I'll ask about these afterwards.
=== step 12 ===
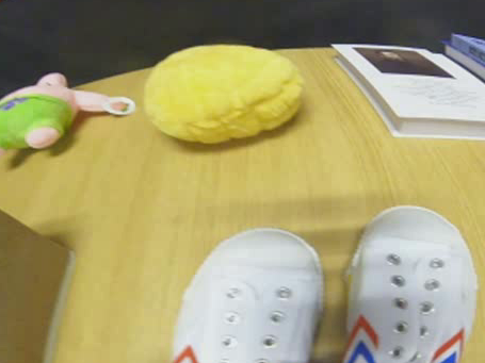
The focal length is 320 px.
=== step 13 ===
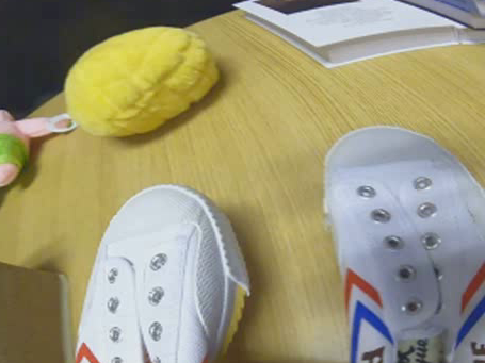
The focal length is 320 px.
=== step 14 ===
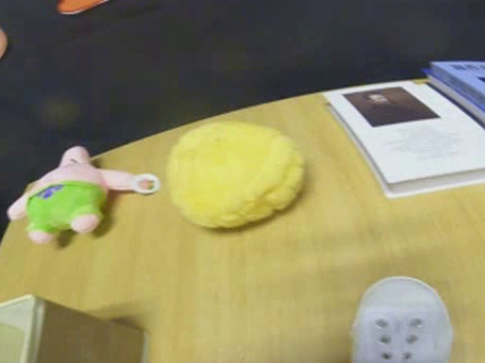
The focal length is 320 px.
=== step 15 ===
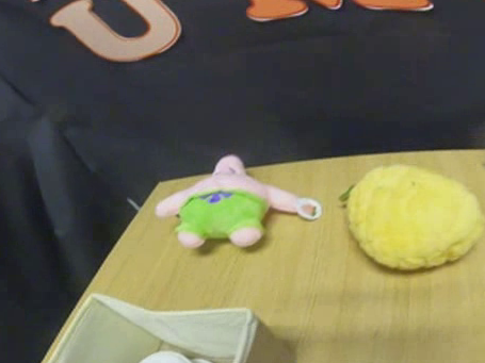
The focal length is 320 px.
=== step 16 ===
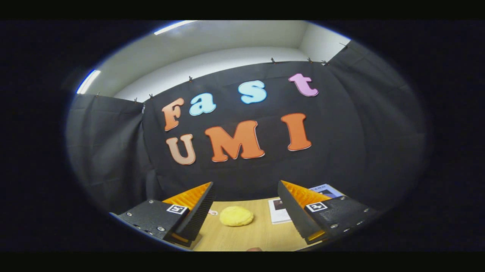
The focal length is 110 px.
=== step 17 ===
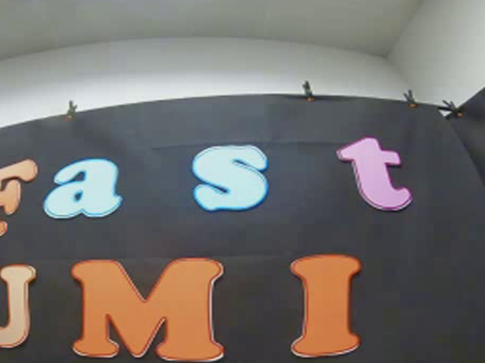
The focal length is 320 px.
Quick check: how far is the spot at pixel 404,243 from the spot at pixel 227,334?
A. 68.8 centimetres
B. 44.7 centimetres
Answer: B.
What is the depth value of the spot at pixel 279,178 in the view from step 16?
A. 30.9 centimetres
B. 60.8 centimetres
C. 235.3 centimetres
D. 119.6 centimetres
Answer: B.
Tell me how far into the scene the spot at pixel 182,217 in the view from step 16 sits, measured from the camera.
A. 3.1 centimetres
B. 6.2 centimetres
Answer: B.
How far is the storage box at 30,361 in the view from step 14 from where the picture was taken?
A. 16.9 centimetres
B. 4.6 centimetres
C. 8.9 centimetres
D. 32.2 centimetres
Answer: A.
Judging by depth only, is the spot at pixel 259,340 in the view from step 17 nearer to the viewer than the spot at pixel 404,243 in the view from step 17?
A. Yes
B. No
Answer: A.
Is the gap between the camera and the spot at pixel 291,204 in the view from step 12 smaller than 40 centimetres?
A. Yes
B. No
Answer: A.
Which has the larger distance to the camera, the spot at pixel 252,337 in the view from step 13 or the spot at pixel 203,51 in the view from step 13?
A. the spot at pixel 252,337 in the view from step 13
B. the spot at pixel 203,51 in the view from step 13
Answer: B.
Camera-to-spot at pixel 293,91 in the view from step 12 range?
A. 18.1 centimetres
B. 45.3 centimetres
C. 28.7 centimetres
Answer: C.
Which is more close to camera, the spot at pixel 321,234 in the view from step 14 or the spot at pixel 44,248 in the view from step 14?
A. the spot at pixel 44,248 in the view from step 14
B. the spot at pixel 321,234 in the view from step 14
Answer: B.
